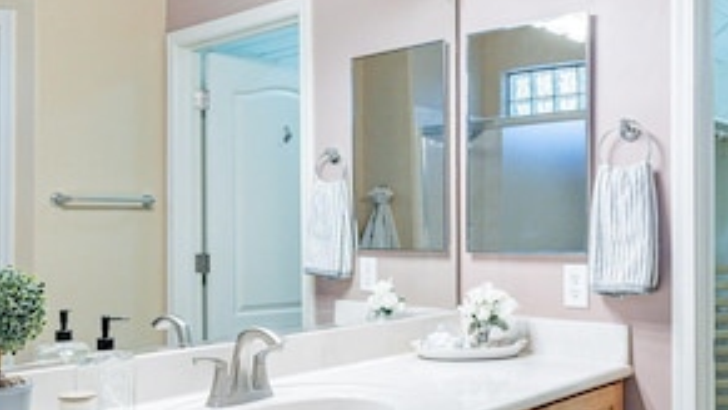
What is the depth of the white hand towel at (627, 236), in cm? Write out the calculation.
Edge pixels: (620, 163), (622, 296)
True span ~ 33.3 cm
Apparent span = sqrt((622 - 620)**2 + (296 - 163)**2) = 133 px
Focal length ~ 820 px
Depth = focal length * true span / apparent span = 820 * 33.3 / 133 = 205.3 cm
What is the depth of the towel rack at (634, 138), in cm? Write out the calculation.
Edge pixels: (597, 149), (664, 149)
True span ~ 17.0 cm
Apparent span = 664 - 597 = 67 px
Depth = focal length * true span / apparent span = 820 * 17.0 / 67 = 208.1 cm
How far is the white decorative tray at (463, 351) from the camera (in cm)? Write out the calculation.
Edge pixels: (413, 350), (527, 350)
True span ~ 30.8 cm
Apparent span = 527 - 413 = 114 px
Depth = focal length * true span / apparent span = 820 * 30.8 / 114 = 221.5 cm
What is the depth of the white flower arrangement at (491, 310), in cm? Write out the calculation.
Edge pixels: (487, 282), (487, 345)
True span ~ 17.0 cm
Apparent span = 345 - 282 = 63 px
Depth = focal length * true span / apparent span = 820 * 17.0 / 63 = 221.3 cm
